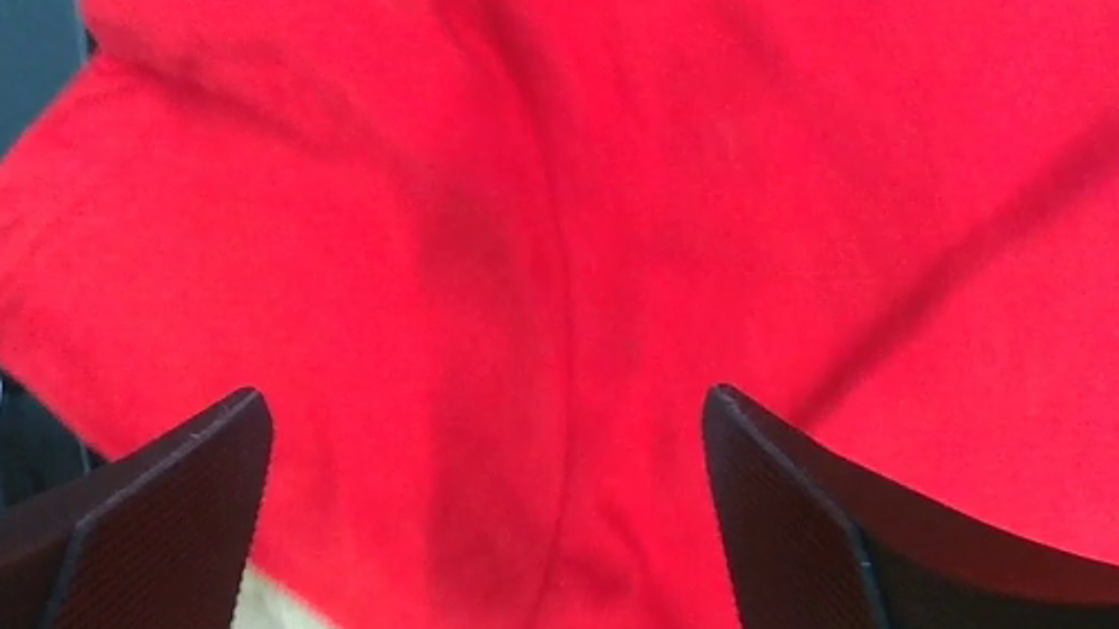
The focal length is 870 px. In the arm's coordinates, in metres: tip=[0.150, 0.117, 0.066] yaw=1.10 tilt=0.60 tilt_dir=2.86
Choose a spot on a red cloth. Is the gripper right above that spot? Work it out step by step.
Red cloth: at (812, 107)
Going straight down, the gripper lands at: (520, 308)
Offset right in the picture: about 0.061 m
Offset up in the picture: about 0.047 m
Picture right, in the arm's axes = (cos(yaw), sin(yaw)) = (cos(1.10), sin(1.10)) = (0.454, 0.891)
Picture up, in the arm's axes = (-sin(yaw), cos(yaw)) = (-0.891, 0.454)
Move = offset right * picture right + offset up * picture up = 0.061 * (0.454, 0.891) + 0.047 * (-0.891, 0.454) = (-0.014, 0.076) m
Goal = tip + move = (0.150, 0.117) + (-0.014, 0.076) = (0.136, 0.193) m
Length of the move = sqrt((-0.014)^2 + 0.076^2) = 0.077 m
Lined up (within 0.02 m)? 0.077 >= 0.02, so no
